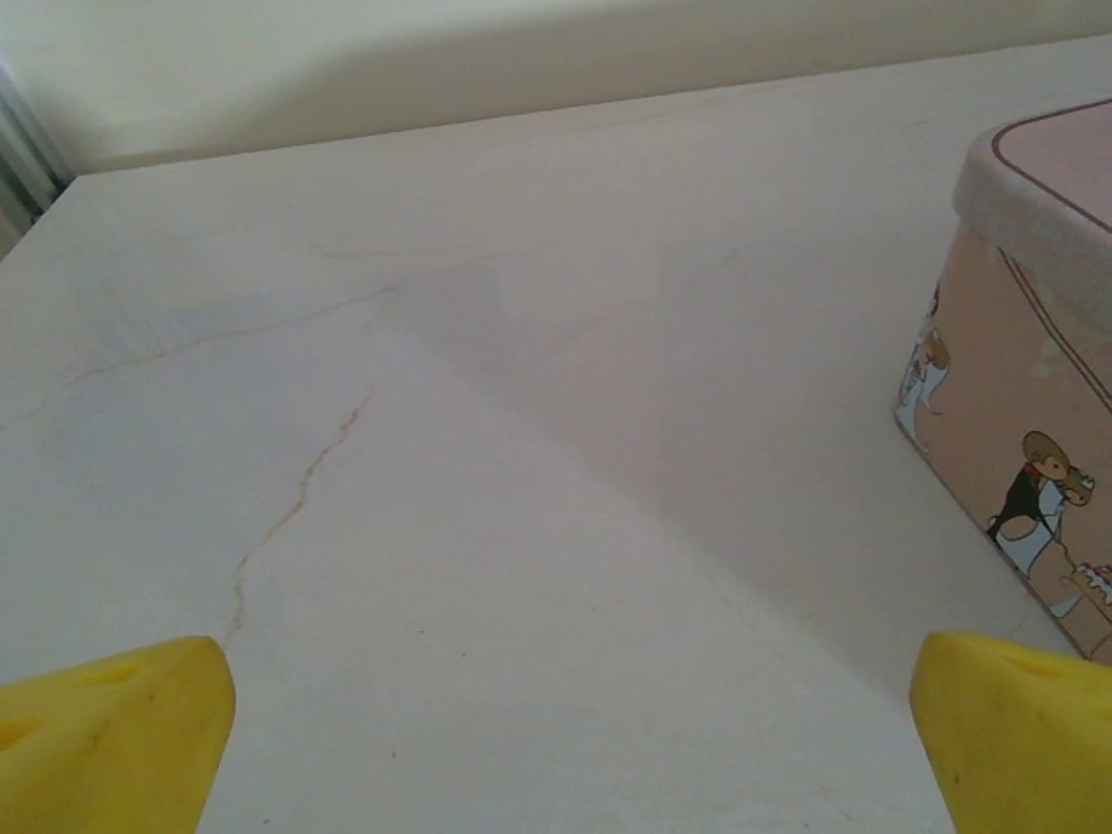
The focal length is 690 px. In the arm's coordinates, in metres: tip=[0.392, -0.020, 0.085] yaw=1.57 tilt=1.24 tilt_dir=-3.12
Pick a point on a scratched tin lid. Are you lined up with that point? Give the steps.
Scratched tin lid: at (1032, 191)
Spot straight below the gripper: (603, 830)
Gap right in the image ≈ 0.099 m
Gap up in the image ≈ 0.089 m
Image right, in the arm's axes = (cos(yaw), sin(yaw)) = (cos(1.57), sin(1.57)) = (0.001, 1.000)
Image up, in the arm's axes = (-sin(yaw), cos(yaw)) = (-1.000, 0.001)
Move = gap right × image right + gap up × image up = 0.099 × (0.001, 1.000) + 0.089 × (-1.000, 0.001) = (-0.089, 0.099) m
New position = tip + move = (0.392, -0.020) + (-0.089, 0.099) = (0.303, 0.079) m
Distance to move = √((-0.089)² + 0.099²) = 0.133 m
Lined up (within 0.02 m)? 0.133 ≥ 0.02, so no
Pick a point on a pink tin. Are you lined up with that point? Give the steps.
Pink tin: at (1005, 400)
Spot straight below the gripper: (603, 830)
Gap right in the image ≈ 0.103 m
Gap up in the image ≈ 0.075 m
Image right, in the arm's axes = (cos(yaw), sin(yaw)) = (cos(1.57), sin(1.57)) = (0.001, 1.000)
Image up, in the arm's axes = (-sin(yaw), cos(yaw)) = (-1.000, 0.001)
Move = gap right × image right + gap up × image up = 0.103 × (0.001, 1.000) + 0.075 × (-1.000, 0.001) = (-0.075, 0.103) m
New position = tip + move = (0.392, -0.020) + (-0.075, 0.103) = (0.317, 0.083) m
Distance to move = √((-0.075)² + 0.103²) = 0.127 m
Lined up (within 0.02 m)? 0.127 ≥ 0.02, so no
